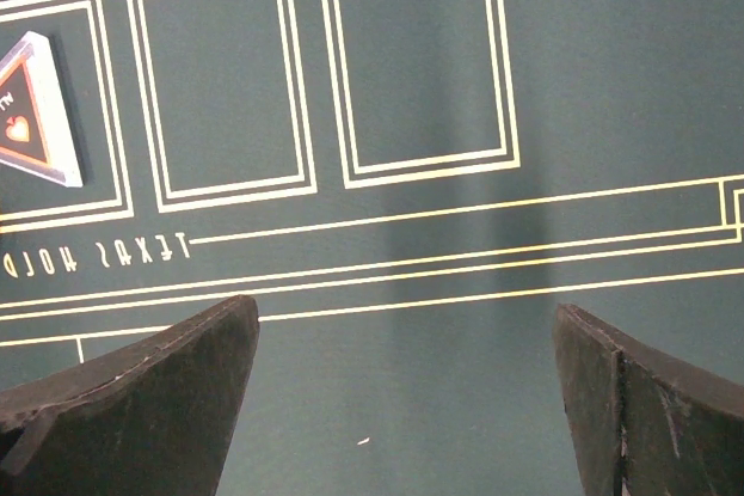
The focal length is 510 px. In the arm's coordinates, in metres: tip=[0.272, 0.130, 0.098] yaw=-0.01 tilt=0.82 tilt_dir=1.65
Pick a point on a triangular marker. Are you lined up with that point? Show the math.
Triangular marker: pixel (7, 124)
Where the gripper would land if it went straight down: (429, 277)
Error right in the picture ≈ -0.196 m
Error up in the picture ≈ 0.072 m
Picture right, in the arm's axes = (cos(yaw), sin(yaw)) = (cos(-0.01), sin(-0.01)) = (1.000, -0.010)
Picture up, in the arm's axes = (-sin(yaw), cos(yaw)) = (0.010, 1.000)
Move = error right * picture right + error up * picture up = -0.196 * (1.000, -0.010) + 0.072 * (0.010, 1.000) = (-0.195, 0.074) m
Goal = tip + move = (0.272, 0.130) + (-0.195, 0.074) = (0.077, 0.204) m
Length of the move = sqrt((-0.195)^2 + 0.074^2) = 0.209 m
Lined up (within 0.02 m)? 0.209 >= 0.02, so no
